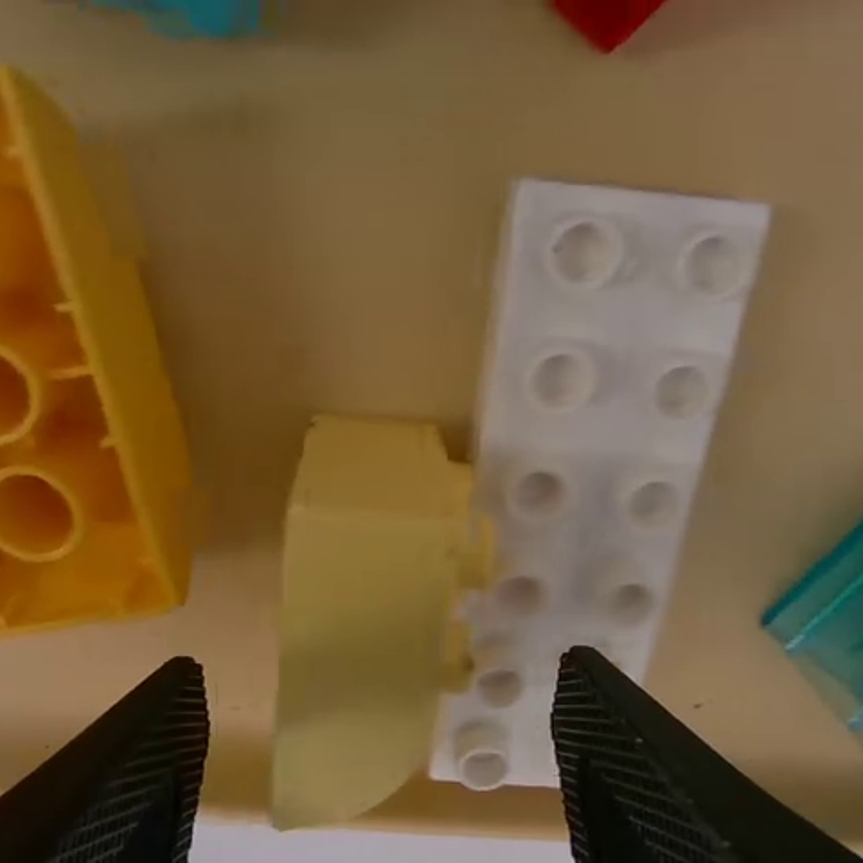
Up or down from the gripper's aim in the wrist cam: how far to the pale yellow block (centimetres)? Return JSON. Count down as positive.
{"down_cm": -1.6}
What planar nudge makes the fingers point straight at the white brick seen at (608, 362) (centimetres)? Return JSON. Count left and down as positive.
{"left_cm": -3.2, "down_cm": -3.8}
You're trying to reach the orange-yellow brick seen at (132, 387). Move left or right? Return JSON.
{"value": "left"}
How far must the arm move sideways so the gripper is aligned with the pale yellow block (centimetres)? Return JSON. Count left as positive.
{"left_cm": 0.3}
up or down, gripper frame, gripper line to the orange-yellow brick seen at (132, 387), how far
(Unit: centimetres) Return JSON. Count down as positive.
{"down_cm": -3.9}
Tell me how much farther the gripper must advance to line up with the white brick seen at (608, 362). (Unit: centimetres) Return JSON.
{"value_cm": 2.5}
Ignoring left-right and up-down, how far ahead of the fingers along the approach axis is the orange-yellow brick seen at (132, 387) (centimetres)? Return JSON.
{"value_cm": 1.4}
